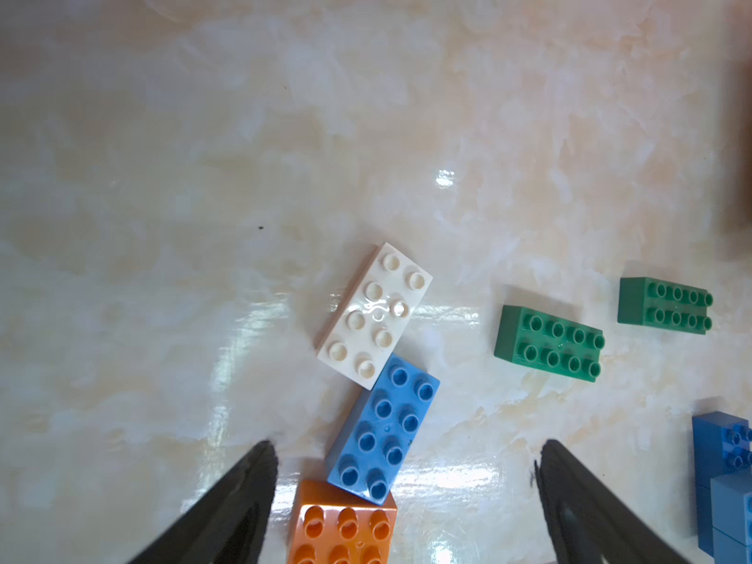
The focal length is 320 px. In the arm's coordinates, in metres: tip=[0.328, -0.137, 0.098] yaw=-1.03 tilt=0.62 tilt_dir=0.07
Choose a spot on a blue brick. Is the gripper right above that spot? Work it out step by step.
Blue brick: pixel (384, 430)
Where the gripper would land: (371, 394)
Error right in the image ≈ 0.007 m
Error up in the image ≈ -0.018 m
Image right, in the arm's axes = (cos(yaw), sin(yaw)) = (cos(-1.03), sin(-1.03)) = (0.515, -0.857)
Image up, in the arm's axes = (-sin(yaw), cos(yaw)) = (0.857, 0.515)
Move = error right * image right + error up * image up = 0.007 * (0.515, -0.857) + (-0.018) * (0.857, 0.515) = (-0.012, -0.015) m
New position = tip + move = (0.328, -0.137) + (-0.012, -0.015) = (0.316, -0.152) m
Length of the move = sqrt((-0.012)^2 + (-0.015)^2) = 0.019 m
Lined up (within 0.02 m)? 0.019 < 0.02, so yes
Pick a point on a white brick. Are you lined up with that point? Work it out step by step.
White brick: pixel (376, 314)
Where the gripper would land: (371, 394)
Error right in the image ≈ 0.002 m
Error up in the image ≈ 0.038 m
Image right, in the arm's axes = (cos(yaw), sin(yaw)) = (cos(-1.03), sin(-1.03)) = (0.515, -0.857)
Image up, in the arm's axes = (-sin(yaw), cos(yaw)) = (0.857, 0.515)
Move = error right * image right + error up * image up = 0.002 * (0.515, -0.857) + 0.038 * (0.857, 0.515) = (0.034, 0.018) m
New position = tip + move = (0.328, -0.137) + (0.034, 0.018) = (0.362, -0.119) m
Length of the move = sqrt(0.034^2 + 0.018^2) = 0.038 m
Lined up (within 0.02 m)? 0.038 >= 0.02, so no
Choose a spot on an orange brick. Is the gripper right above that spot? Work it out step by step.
Orange brick: pixel (344, 525)
Where the gripper would land: (371, 394)
Error right in the image ≈ -0.013 m
Error up in the image ≈ -0.055 m
Image right, in the arm's axes = (cos(yaw), sin(yaw)) = (cos(-1.03), sin(-1.03)) = (0.515, -0.857)
Image up, in the arm's axes = (-sin(yaw), cos(yaw)) = (0.857, 0.515)
Move = error right * image right + error up * image up = -0.013 * (0.515, -0.857) + (-0.055) * (0.857, 0.515) = (-0.054, -0.017) m
New position = tip + move = (0.328, -0.137) + (-0.054, -0.017) = (0.274, -0.154) m
Length of the move = sqrt((-0.054)^2 + (-0.017)^2) = 0.057 m
Lined up (within 0.02 m)? 0.057 >= 0.02, so no
